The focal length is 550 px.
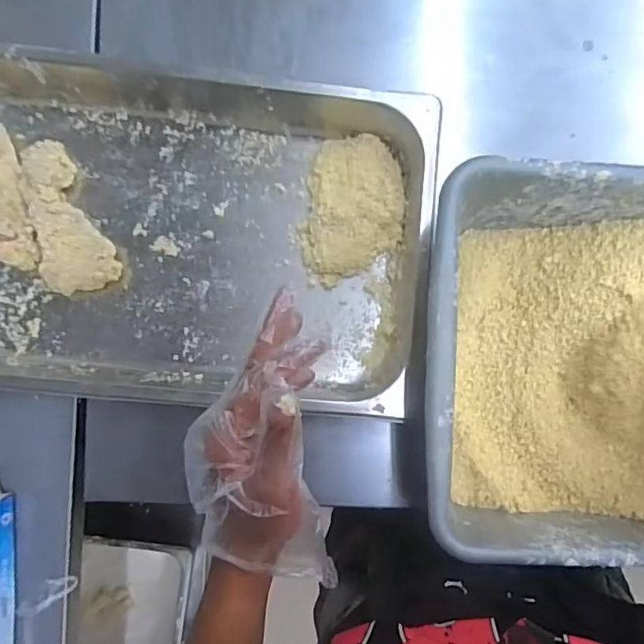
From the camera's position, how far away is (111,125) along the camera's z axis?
64.2 centimetres

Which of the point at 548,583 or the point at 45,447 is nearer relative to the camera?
the point at 548,583

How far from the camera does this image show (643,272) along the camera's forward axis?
503mm

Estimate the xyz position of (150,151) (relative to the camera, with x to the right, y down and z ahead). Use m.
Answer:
(-0.180, -0.176, 0.641)

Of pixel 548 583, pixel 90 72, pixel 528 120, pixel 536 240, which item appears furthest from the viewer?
pixel 528 120

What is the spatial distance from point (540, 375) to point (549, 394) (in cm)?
2.2

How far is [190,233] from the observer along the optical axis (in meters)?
0.628

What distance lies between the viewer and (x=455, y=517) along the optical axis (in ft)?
1.603

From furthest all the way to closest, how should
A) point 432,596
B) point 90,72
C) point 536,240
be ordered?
point 90,72, point 536,240, point 432,596

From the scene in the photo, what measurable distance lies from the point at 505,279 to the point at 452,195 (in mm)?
132

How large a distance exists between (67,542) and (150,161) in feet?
1.377

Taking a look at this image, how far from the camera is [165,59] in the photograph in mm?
635

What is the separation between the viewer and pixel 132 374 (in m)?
0.588

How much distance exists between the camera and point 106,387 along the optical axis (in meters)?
0.556

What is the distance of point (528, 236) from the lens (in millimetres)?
556

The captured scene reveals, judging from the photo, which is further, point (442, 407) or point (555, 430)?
point (555, 430)

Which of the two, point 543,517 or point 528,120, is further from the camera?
point 528,120

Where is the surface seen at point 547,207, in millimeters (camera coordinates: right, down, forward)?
(215, -105, 515)

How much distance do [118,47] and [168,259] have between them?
0.732ft

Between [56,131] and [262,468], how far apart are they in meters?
0.499

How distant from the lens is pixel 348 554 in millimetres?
532

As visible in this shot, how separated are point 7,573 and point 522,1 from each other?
2.845 ft

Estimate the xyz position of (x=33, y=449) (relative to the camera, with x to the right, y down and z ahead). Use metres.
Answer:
(-0.303, 0.141, 0.600)
